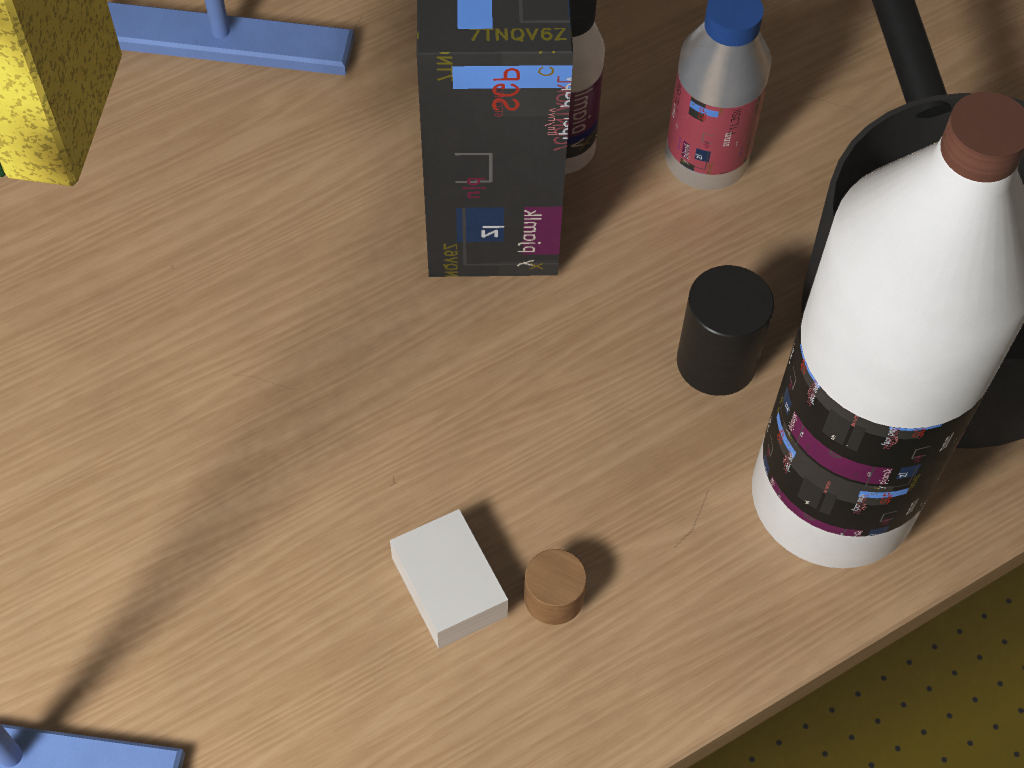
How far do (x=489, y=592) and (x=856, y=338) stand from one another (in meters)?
0.241

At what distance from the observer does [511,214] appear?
88.3 cm

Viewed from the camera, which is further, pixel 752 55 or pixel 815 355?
pixel 752 55

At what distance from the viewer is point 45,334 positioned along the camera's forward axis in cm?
91.3

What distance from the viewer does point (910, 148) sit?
0.915 metres

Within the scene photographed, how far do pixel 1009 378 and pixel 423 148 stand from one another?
1.035 feet

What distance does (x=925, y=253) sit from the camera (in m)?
0.633

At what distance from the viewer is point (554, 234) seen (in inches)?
35.46

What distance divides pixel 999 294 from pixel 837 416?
110 millimetres

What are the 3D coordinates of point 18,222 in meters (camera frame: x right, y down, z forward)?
(-0.286, -0.094, 0.950)

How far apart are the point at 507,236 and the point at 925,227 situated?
317 mm

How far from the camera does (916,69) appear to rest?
0.891m

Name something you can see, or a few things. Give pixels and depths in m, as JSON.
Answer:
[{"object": "bottle", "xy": [718, 96], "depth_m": 0.895}, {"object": "cylinder", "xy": [554, 586], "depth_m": 0.815}]

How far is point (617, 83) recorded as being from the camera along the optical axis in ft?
3.306

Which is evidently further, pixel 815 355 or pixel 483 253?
pixel 483 253

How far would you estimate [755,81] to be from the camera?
2.928 feet

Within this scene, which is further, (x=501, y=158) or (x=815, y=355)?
(x=501, y=158)

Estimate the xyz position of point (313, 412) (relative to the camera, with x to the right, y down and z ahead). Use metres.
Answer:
(-0.108, 0.016, 0.891)
